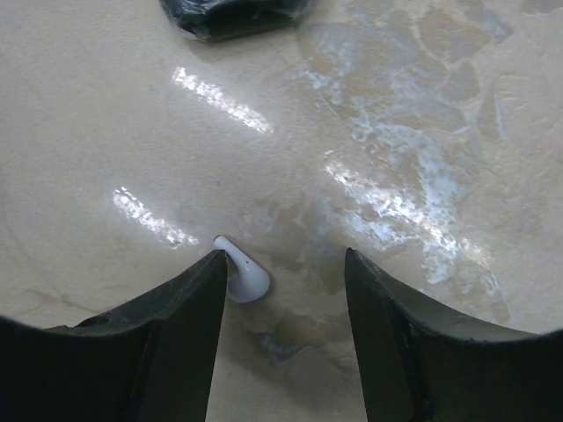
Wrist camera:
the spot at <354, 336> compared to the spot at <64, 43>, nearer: The spot at <354, 336>
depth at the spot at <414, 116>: 15 cm
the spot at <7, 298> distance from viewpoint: 17 cm
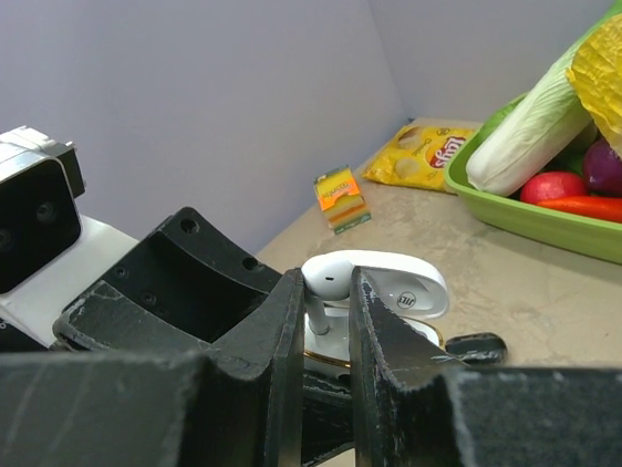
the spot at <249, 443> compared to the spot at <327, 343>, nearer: The spot at <249, 443>
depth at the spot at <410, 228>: 67 cm
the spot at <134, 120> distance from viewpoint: 67 cm
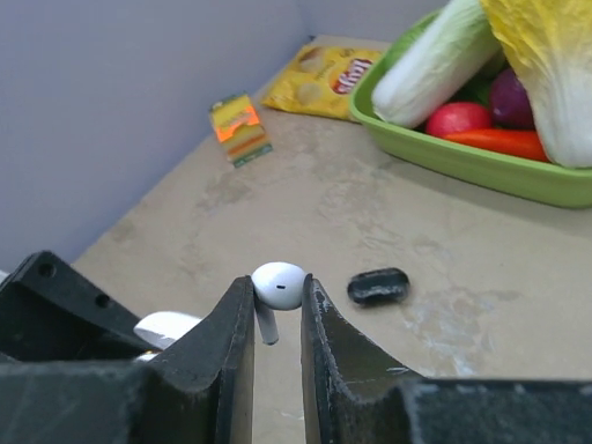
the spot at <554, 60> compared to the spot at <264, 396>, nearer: The spot at <554, 60>
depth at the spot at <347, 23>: 86 cm
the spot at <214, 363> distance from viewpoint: 8 cm
